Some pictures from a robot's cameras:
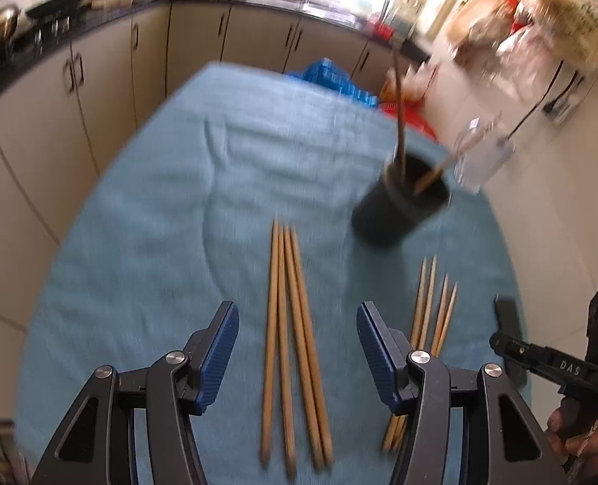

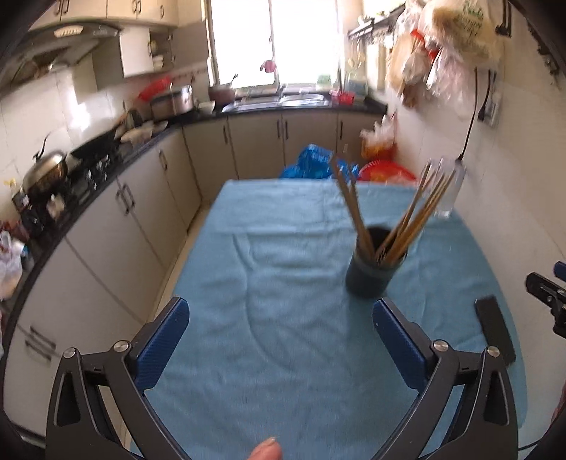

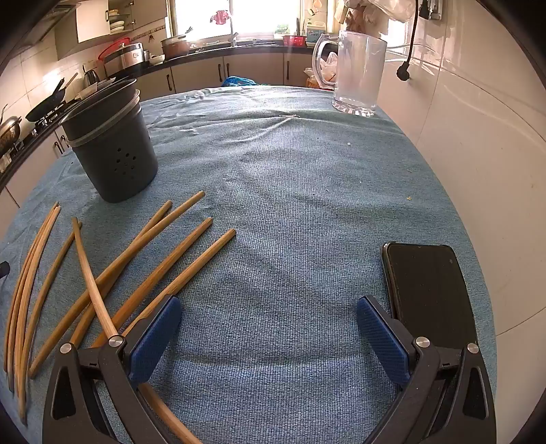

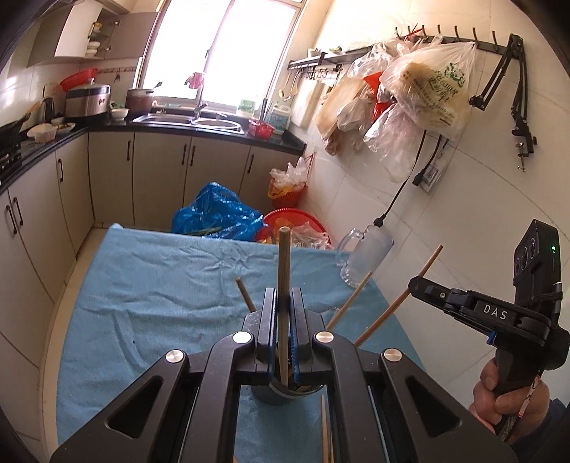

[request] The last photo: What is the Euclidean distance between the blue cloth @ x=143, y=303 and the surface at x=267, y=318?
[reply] The blue cloth @ x=143, y=303 and the surface at x=267, y=318 are 33.0 centimeters apart.
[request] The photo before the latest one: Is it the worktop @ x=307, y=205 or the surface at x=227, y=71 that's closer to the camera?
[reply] Between the worktop @ x=307, y=205 and the surface at x=227, y=71, the lens is nearest to the worktop @ x=307, y=205.
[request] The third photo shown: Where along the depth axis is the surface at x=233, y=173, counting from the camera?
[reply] From the lens, the surface at x=233, y=173 is about 17.9 centimeters away.
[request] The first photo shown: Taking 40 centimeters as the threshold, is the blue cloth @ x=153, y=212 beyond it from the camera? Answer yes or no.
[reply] No
